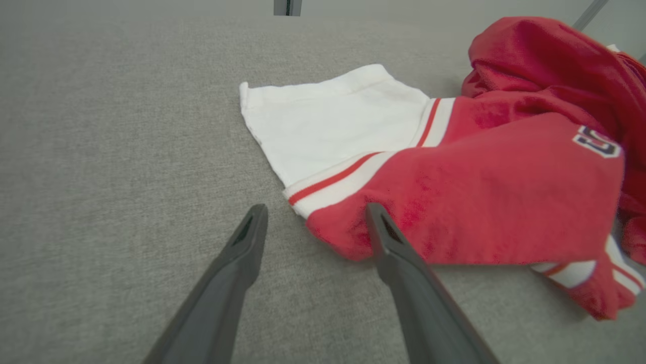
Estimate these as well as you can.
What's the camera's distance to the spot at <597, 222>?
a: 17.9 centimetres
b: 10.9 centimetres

b: 10.9 centimetres

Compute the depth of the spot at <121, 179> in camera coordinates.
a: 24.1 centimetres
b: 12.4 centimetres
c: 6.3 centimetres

b: 12.4 centimetres

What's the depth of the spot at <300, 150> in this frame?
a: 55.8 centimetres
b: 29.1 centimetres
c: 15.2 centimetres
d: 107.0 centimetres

c: 15.2 centimetres

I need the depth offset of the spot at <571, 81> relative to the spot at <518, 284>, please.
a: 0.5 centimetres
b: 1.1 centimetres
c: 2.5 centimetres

c: 2.5 centimetres

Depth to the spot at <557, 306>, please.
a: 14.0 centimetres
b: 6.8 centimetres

a: 14.0 centimetres

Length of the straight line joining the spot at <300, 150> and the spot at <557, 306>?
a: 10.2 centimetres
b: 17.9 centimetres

b: 17.9 centimetres

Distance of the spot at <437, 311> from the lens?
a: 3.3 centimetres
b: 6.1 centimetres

b: 6.1 centimetres

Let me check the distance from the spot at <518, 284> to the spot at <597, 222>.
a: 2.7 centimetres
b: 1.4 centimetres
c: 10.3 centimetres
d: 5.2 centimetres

d: 5.2 centimetres

